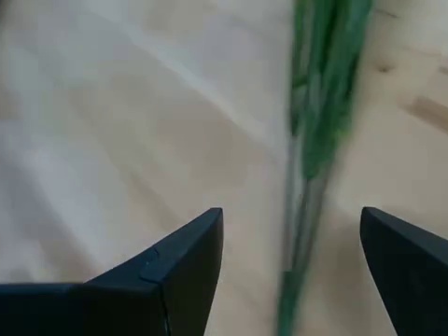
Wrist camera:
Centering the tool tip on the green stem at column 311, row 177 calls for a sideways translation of 0.009 m to the right.
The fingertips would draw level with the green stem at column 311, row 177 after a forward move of 0.029 m.
